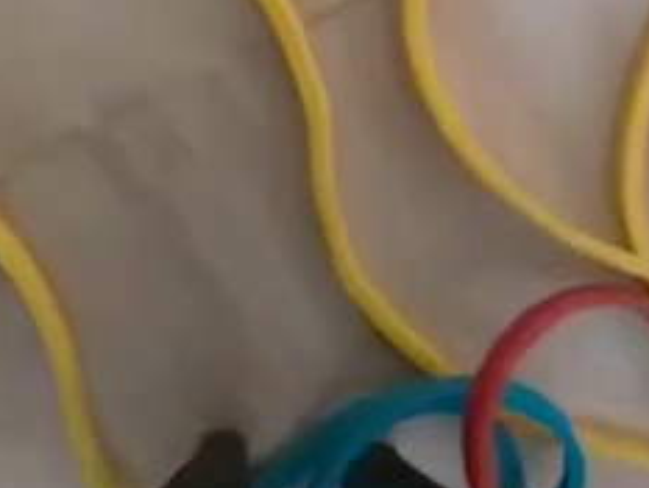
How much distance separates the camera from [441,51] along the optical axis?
0.083 metres

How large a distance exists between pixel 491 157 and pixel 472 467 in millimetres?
34

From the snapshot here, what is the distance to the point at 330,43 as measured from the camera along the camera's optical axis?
8.2 cm

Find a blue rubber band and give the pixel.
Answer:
(421, 416)

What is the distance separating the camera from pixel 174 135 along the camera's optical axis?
0.277ft

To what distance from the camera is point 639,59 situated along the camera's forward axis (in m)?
0.084

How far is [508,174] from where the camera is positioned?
0.088m

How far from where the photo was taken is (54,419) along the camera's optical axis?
0.098 m

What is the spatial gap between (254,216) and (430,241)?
1.7 cm

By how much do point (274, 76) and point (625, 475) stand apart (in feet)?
0.199

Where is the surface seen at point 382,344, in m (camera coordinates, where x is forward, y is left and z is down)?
(0.095, -0.006, 0.011)

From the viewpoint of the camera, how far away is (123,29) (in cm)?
8.0

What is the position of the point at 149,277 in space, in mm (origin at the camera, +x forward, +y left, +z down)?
(91, 18, 3)

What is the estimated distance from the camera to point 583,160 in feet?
0.288

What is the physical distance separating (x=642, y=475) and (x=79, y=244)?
68 millimetres
